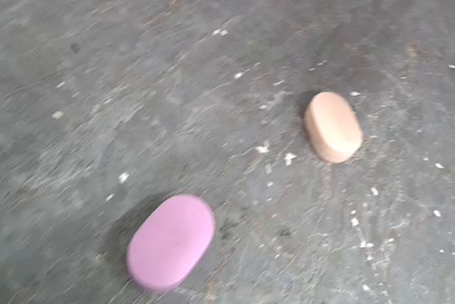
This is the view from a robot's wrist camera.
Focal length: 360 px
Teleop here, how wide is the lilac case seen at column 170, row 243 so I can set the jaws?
About 1.6 inches.
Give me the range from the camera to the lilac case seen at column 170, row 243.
The camera is 8.9 inches from the lilac case seen at column 170, row 243.
